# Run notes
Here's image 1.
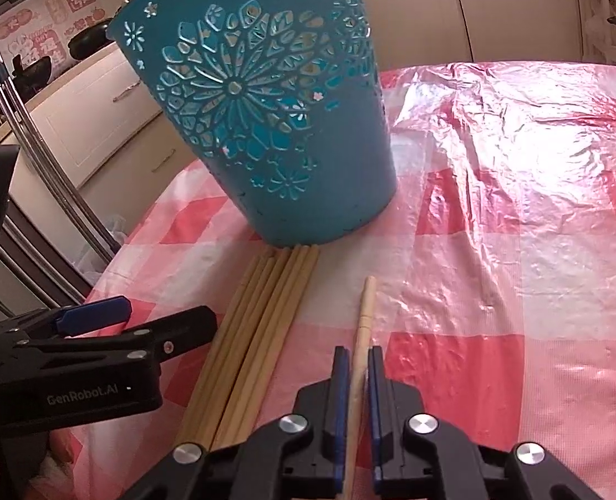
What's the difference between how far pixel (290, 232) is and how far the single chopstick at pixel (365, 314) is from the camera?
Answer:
46 mm
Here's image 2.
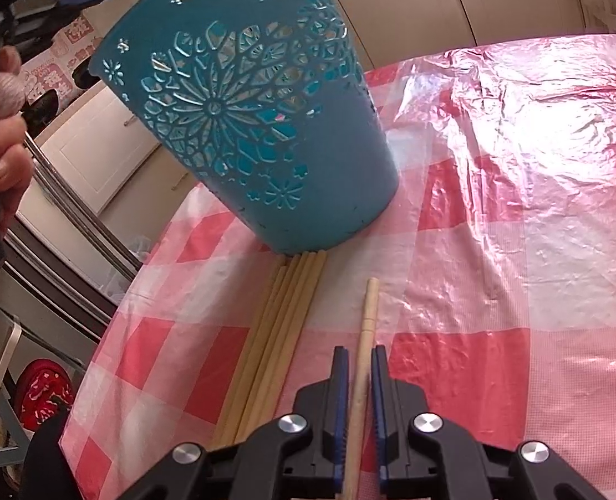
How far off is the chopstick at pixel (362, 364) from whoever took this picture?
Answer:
127 mm
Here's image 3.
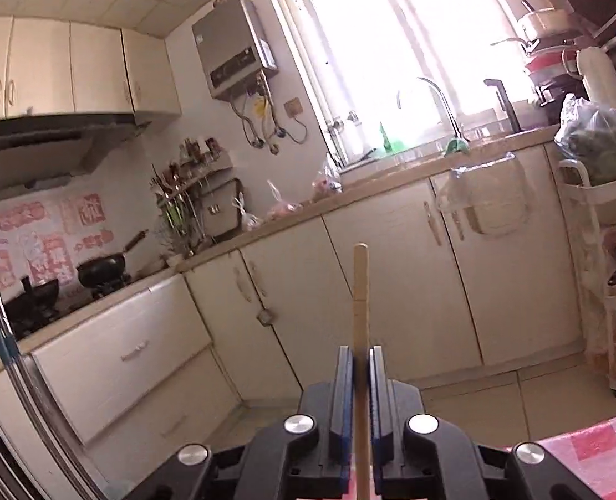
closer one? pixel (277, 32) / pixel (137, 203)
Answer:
pixel (277, 32)
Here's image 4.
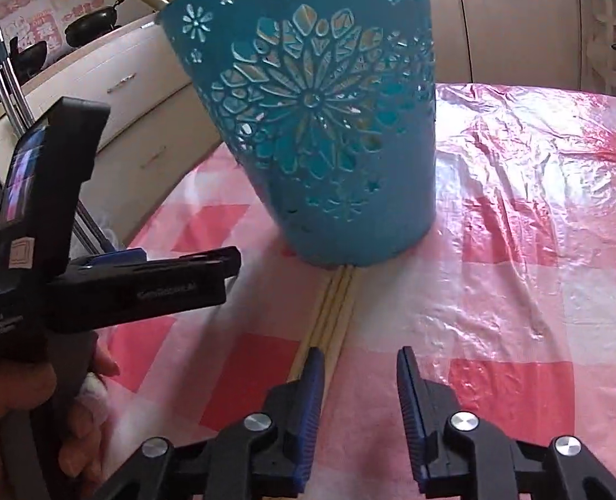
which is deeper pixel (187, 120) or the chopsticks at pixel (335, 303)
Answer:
pixel (187, 120)
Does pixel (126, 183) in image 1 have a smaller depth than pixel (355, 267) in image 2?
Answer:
no
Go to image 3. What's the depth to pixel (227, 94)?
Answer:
1639 mm
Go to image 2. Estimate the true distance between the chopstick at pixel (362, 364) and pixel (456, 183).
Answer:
110 mm
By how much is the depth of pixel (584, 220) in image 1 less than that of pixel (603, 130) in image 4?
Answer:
77 mm
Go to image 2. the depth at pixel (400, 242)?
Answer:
165 mm
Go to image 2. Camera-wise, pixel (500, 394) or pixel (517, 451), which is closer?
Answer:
pixel (517, 451)
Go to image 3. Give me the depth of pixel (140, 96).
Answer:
1627 mm
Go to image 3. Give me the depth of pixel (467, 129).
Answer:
1347 mm
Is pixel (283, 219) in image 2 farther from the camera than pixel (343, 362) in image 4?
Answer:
yes
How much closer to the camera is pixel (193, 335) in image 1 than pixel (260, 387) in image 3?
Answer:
1293 mm
